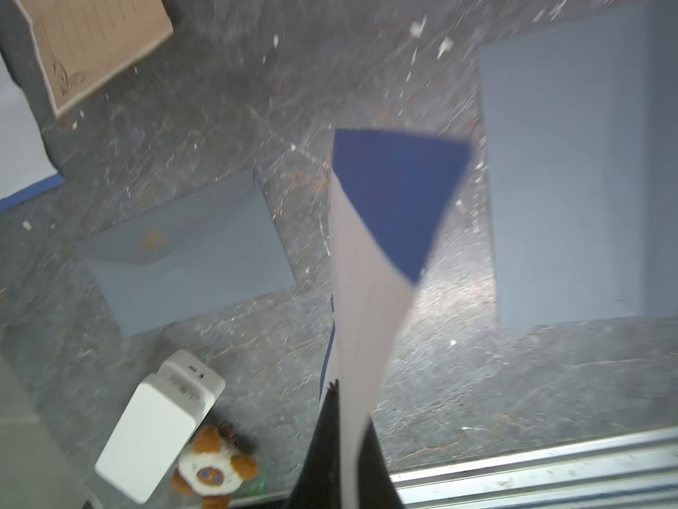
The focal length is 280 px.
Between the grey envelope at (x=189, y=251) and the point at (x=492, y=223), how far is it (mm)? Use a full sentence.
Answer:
The Euclidean distance from the point at (x=492, y=223) to the grey envelope at (x=189, y=251) measures 283 millimeters.
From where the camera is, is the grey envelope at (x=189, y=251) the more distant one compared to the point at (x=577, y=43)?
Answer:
Yes
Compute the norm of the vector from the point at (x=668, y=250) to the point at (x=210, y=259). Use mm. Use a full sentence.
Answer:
As the crow flies, the point at (x=668, y=250) to the point at (x=210, y=259) is 389 millimeters.
